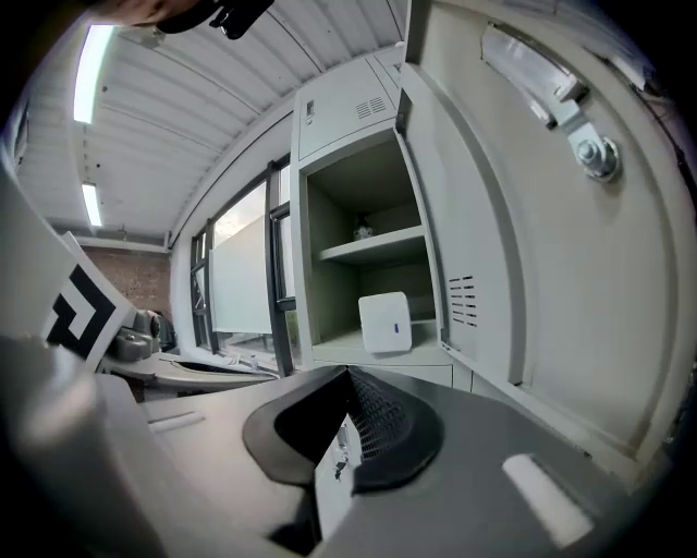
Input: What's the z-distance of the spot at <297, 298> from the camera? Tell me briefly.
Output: About 33.6 cm.
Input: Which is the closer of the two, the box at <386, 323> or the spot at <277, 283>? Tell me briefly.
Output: The box at <386, 323>, I think.
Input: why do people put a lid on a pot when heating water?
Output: The lid traps heat and steam, so the water boils faster and uses less energy.
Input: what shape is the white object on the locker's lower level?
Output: Square with rounded corners
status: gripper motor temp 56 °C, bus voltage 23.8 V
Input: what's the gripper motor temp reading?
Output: 56 °C
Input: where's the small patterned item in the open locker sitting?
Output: On the middle shelf
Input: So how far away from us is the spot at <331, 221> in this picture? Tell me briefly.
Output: Approximately 46.9 cm.
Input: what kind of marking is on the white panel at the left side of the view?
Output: It has a bold black angular, blocky marking on it.
